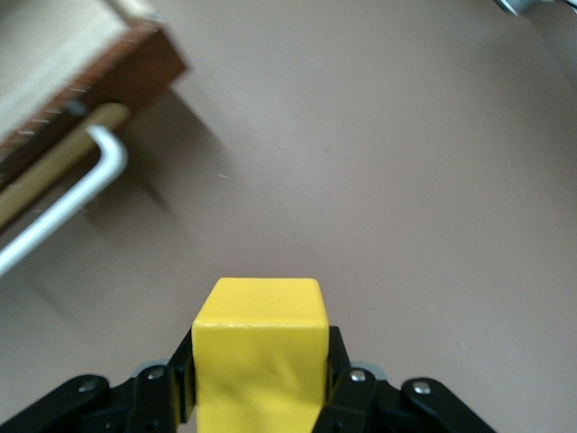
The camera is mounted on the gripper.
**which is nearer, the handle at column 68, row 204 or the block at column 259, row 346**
block

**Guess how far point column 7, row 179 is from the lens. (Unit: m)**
0.224

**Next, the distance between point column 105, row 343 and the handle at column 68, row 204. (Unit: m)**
0.223

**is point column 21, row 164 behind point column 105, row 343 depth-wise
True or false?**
False

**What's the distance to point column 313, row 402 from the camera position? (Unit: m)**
0.129

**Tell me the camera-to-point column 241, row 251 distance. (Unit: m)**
0.398

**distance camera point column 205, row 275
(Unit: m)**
0.397

